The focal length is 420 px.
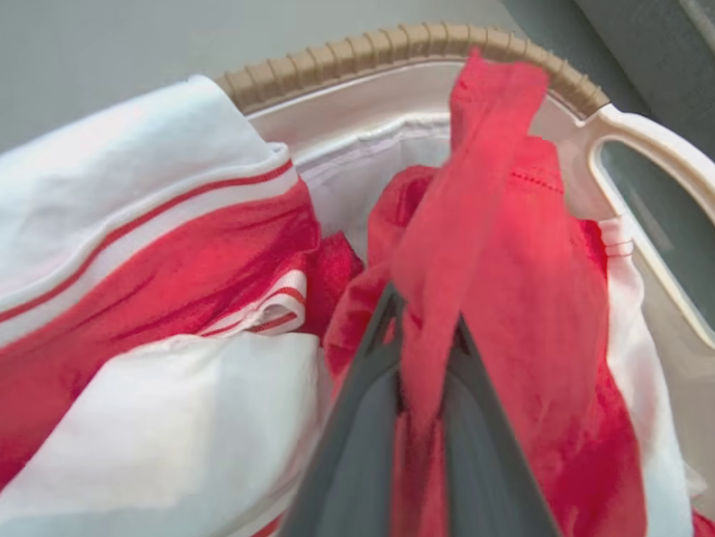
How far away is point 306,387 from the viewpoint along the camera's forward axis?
16.0cm

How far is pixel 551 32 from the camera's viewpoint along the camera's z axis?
0.334 m

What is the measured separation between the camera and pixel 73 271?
0.385ft

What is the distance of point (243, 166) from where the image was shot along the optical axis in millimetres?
134

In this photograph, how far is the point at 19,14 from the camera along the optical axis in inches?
10.75

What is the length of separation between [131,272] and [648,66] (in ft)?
1.096

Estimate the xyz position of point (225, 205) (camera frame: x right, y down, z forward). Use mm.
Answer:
(-42, -20, 139)

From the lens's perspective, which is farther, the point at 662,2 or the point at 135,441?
the point at 662,2

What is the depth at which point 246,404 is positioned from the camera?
0.150 meters

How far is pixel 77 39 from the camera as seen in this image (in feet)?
0.902

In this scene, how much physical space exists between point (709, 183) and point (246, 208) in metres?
0.154

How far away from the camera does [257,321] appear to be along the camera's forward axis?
0.522 feet

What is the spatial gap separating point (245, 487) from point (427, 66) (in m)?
0.159

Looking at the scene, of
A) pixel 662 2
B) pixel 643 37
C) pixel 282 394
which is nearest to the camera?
pixel 282 394

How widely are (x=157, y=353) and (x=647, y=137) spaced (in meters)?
0.181

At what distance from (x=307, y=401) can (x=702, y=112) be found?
0.301 metres

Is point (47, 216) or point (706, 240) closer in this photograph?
point (47, 216)

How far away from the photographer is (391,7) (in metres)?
0.316

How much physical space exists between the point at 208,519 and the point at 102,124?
0.397 feet

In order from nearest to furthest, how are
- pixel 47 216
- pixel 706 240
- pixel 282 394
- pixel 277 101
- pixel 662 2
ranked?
1. pixel 47 216
2. pixel 277 101
3. pixel 282 394
4. pixel 662 2
5. pixel 706 240

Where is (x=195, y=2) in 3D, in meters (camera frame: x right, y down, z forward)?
(-0.111, -0.183, 0.292)

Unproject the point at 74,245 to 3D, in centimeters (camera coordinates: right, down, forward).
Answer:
(-7.4, -0.6, 11.6)
